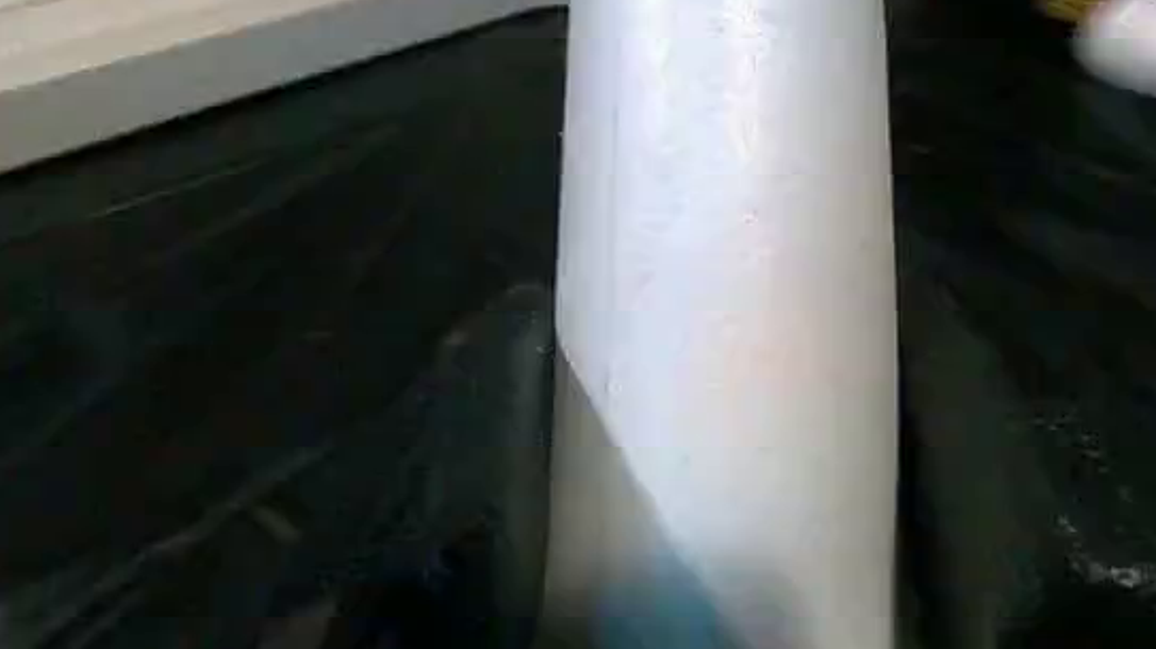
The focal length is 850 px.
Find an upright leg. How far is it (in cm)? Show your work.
Location: (729, 201)
Edge pixels: (560, 242), (893, 242)
Apparent size = 893 - 560 = 333 px
Actual size ≈ 3.7 cm
Distance = focal length * actual size / apparent size = 850 * 3.7 / 333 = 9.4 cm
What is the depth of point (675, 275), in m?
0.086
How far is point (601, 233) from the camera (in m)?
0.091
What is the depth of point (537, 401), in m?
0.085
